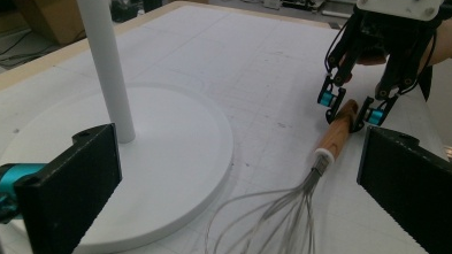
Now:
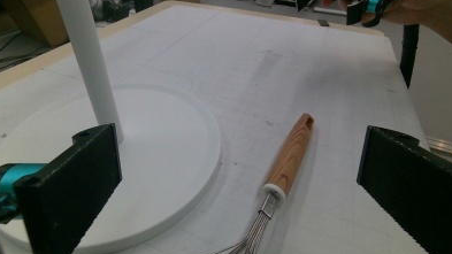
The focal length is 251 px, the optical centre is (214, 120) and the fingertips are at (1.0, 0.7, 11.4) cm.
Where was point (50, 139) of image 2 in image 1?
[62, 135]
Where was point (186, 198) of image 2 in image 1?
[198, 198]
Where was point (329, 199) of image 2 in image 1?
[344, 203]
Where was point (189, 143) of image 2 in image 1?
[200, 142]
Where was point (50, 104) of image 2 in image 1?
[62, 100]
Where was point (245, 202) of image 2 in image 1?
[257, 203]
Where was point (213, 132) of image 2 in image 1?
[225, 132]
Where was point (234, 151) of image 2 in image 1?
[245, 152]
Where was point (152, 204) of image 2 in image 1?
[161, 203]
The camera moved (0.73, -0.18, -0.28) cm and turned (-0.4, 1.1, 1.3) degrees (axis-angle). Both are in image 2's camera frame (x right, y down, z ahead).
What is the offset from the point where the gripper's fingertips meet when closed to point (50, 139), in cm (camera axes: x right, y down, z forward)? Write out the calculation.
Same point in image 1: (62, 135)
Lens distortion: small
With the camera's turn undone = (62, 135) rotated by (0.4, -1.1, -1.3) degrees = (56, 137)
Parallax in x = 56 − 50 = 6 px, too small to triangulate
Depth by eye ≈ 23.7 cm
Right of the camera ≈ -15.7 cm
Down from the camera ≈ 1.8 cm
From the fingertips = (right, down, depth) − fingertips = (-15.7, 1.8, 23.7) − (1.0, 0.7, 11.4) = (-16.7, 1.1, 12.3) cm
Between the fingers? no
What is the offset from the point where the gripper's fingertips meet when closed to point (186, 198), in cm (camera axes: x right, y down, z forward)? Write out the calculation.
Same point in image 1: (198, 198)
Lens distortion: small
With the camera's turn undone = (198, 198) rotated by (0.4, -1.1, -1.3) degrees = (195, 197)
Parallax in x = 195 − 186 = 9 px, too small to triangulate
Depth by eye ≈ 19.3 cm
Right of the camera = (x − centre x) × depth ÷ focal length = (186 − 214) × 19.3 ÷ 251 = -2.2 cm
Down from the camera = (y − centre y) × depth ÷ focal length = (198 − 120) × 19.3 ÷ 251 = 6.0 cm
From the fingertips = (right, down, depth) − fingertips = (-2.2, 6.0, 19.3) − (1.0, 0.7, 11.4) = (-3.2, 5.3, 7.9) cm
Between the fingers? no
